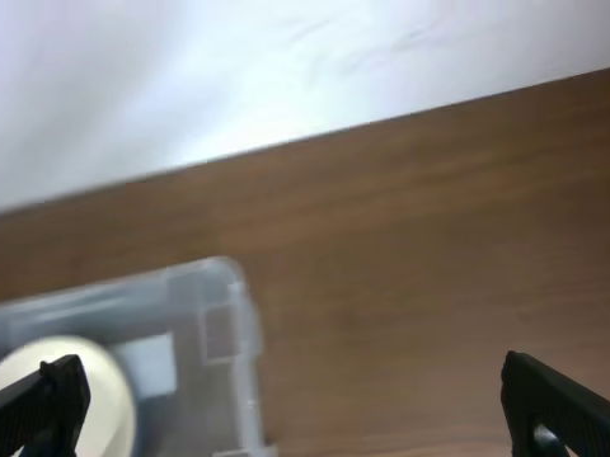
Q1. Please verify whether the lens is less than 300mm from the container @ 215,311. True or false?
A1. False.

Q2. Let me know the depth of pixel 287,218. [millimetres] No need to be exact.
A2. 560mm.

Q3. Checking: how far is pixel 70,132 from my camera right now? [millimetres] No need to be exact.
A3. 507mm.

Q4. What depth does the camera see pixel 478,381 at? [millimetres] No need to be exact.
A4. 456mm.

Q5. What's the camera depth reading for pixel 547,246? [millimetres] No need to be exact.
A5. 497mm.

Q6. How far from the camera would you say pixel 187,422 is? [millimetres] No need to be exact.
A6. 483mm.

